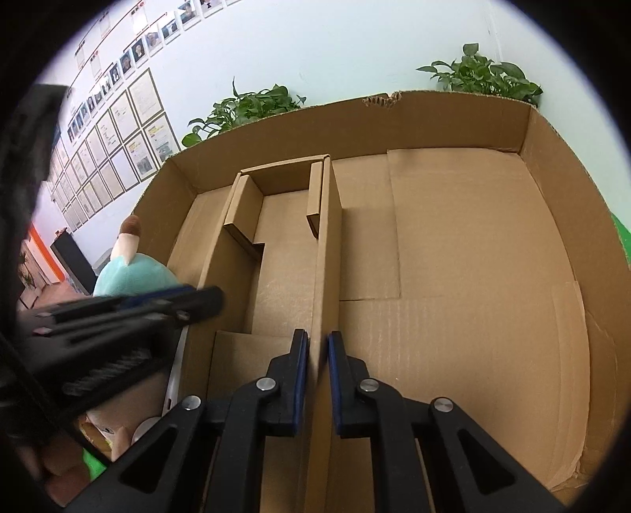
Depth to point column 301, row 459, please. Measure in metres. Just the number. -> 0.088
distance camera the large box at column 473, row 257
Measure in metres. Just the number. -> 0.157
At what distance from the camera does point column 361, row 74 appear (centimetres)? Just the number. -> 71.2
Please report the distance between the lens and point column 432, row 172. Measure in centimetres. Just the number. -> 20.5
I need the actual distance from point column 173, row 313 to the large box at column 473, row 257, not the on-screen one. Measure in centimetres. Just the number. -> 20.3
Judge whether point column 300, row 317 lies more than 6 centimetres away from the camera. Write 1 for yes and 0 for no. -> 1
